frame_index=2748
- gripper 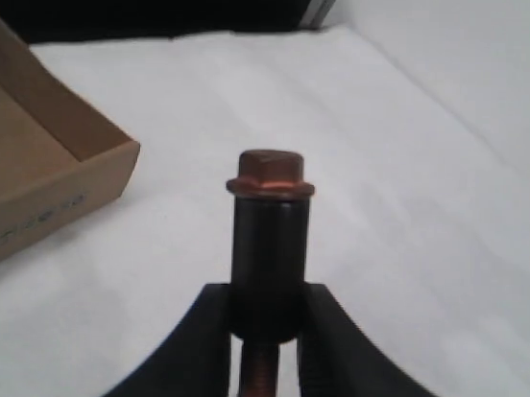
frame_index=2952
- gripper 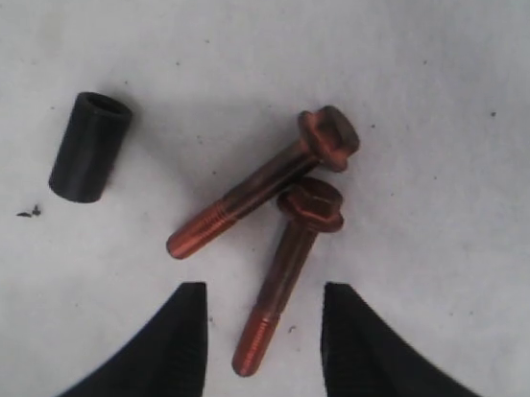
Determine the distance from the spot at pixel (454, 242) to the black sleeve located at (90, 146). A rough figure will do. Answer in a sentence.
I'd say 5 in.

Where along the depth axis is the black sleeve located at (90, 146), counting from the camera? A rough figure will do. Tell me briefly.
About 6 in.

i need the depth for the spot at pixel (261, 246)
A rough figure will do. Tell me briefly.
Estimated at 6 in.

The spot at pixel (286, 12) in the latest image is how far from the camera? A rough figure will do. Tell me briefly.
Roughly 5 in from the viewpoint.

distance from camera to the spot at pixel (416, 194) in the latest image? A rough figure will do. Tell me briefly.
Approximately 5 in.

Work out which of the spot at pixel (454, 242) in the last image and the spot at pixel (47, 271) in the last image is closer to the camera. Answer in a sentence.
It looks like the spot at pixel (454, 242) in the last image is nearer.

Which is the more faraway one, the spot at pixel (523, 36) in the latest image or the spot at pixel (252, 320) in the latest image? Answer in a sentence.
The spot at pixel (252, 320) in the latest image sits farther back.

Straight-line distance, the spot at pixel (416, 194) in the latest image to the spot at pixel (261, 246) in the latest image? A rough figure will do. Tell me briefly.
Estimated: 2 in.

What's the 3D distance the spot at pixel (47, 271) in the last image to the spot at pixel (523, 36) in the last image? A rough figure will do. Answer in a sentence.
I get 7 in.

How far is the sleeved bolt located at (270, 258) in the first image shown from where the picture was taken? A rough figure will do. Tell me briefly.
About 4 in from the camera.

